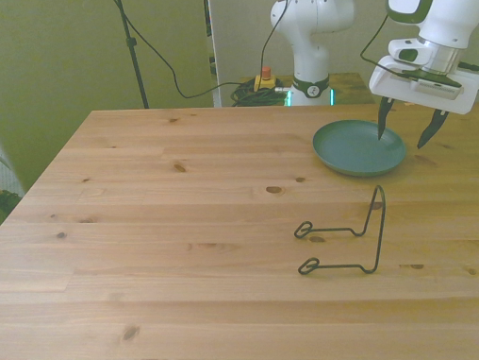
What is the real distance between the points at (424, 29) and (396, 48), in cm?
5.9
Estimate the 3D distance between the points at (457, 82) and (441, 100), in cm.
4.3
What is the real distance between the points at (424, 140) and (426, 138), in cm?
0.5
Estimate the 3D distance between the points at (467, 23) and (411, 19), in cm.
9.1
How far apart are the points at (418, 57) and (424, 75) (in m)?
0.04
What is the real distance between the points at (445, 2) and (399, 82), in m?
0.16
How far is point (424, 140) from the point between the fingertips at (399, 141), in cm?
5.0
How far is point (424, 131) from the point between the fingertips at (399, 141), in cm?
5.3
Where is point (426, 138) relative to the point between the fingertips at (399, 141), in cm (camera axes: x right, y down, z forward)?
4.6, -0.6, -2.6
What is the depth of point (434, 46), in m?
0.65
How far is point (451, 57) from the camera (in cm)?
64.6
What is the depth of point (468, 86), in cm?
68.8
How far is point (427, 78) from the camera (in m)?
0.70
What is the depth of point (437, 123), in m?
0.74
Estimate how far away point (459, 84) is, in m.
0.69
